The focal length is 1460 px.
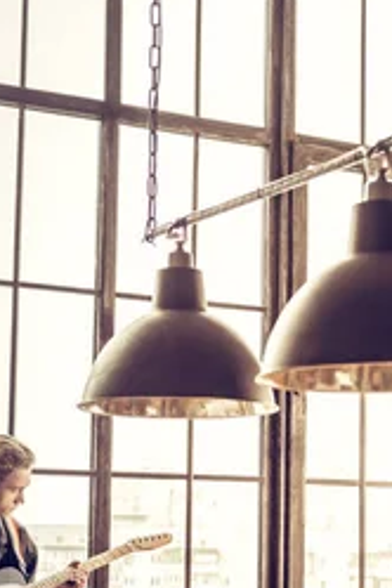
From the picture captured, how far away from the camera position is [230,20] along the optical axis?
555 cm

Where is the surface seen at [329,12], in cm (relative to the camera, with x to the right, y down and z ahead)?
(52, -109, 575)

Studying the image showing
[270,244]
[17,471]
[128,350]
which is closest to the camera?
[128,350]

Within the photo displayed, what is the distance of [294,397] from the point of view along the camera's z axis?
539 cm

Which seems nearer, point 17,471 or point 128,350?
point 128,350

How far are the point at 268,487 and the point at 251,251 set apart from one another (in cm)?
88

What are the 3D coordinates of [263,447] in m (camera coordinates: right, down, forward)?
(0.25, 0.56, 5.34)

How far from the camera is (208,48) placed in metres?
5.47

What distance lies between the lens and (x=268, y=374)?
8.30ft

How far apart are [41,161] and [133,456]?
107 cm

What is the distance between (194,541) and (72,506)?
0.49m

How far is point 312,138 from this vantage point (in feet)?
18.4

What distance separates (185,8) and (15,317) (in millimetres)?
1358

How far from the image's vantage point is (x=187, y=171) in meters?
5.37

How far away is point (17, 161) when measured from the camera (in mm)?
5058

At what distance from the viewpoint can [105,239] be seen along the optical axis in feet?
16.9

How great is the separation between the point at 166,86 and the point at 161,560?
1.72m

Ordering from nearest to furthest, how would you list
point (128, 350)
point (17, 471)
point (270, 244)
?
point (128, 350) → point (17, 471) → point (270, 244)

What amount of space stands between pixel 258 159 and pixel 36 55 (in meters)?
0.93

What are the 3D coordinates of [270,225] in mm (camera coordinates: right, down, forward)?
(278, -254, 5473)

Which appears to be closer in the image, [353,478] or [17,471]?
[17,471]

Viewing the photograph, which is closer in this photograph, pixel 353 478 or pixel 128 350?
pixel 128 350

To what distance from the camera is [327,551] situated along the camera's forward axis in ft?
17.7
